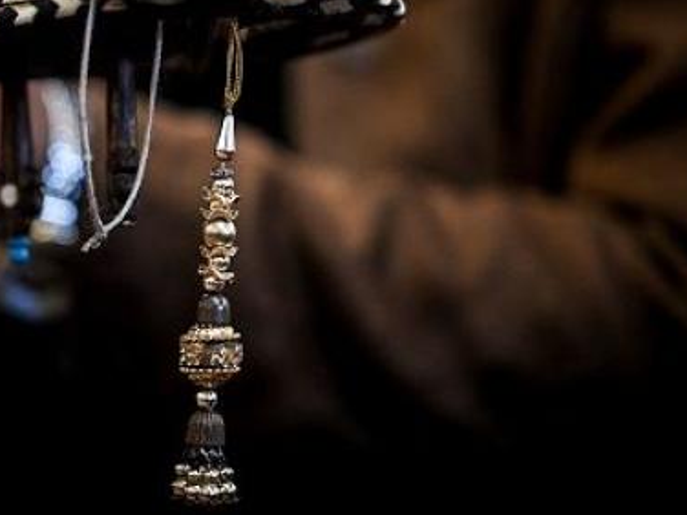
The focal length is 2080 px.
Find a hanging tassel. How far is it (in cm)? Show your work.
Location: (214, 322)
Endpoints: (200, 504), (232, 22)
Span in the image = sqrt((232 - 200)^2 + (504 - 22)^2) = 483 px
True span: about 16.7 cm
Distance from the camera = focal length * true span / span in the image = 2080 * 16.7 / 483 = 71.9 cm
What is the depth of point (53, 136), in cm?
91.8
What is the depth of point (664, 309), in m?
1.072
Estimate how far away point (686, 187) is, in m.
1.088
